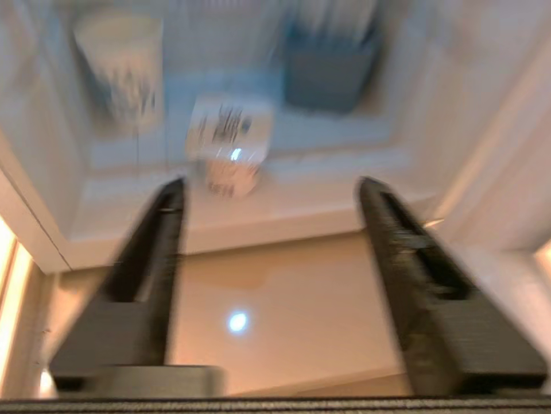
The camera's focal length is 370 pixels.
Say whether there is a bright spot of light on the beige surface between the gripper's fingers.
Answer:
Yes, a bright spot of light shows on the beige surface.
Compared with pixel (154, 104), is the cup at (228, 143) closer to the camera? Return a boolean.
Answer:
True
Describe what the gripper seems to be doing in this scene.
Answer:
It seems to be approaching an open drawer or compartment holding small containers, perhaps to pick one up or to move the drawer.
Check whether the distance from the camera to pixel (415, 102) is below 26 inches. Return a boolean.
Answer:
True
Give me the range from the camera to pixel (151, 94). Tell me briefly.
Answer:
The distance between the lens and pixel (151, 94) is 12.9 inches.
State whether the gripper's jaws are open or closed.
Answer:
Wide open
Compute the depth of pixel (5, 294) in camera coordinates. Tell me briefly.
Answer:
From the lens, pixel (5, 294) is about 10.8 inches away.
